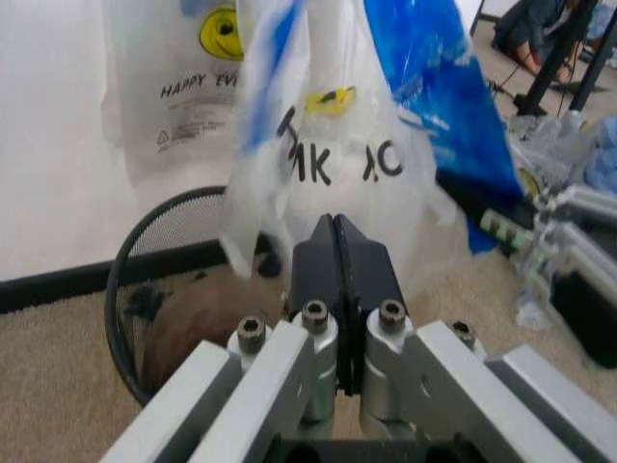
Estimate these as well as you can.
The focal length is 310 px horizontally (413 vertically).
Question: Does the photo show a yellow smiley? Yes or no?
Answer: yes

